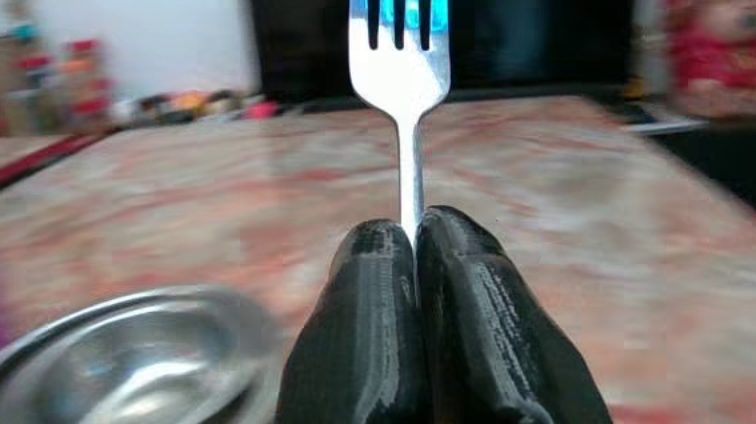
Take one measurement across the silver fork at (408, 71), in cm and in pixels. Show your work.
Physical size ≈ 2.3 cm
Endpoints: (349, 71), (449, 71)
Size in the image = 449 - 349 = 100 px
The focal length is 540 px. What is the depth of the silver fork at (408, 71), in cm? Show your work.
Distance = focal length × physical size / size in the image = 540 × 2.3 / 100 = 12.4 cm
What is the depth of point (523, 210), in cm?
51.8
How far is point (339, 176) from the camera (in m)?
0.674
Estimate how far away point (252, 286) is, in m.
0.432
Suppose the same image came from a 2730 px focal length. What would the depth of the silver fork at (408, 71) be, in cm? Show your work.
Distance = focal length × physical size / size in the image = 2730 × 2.3 / 100 = 62.8 cm
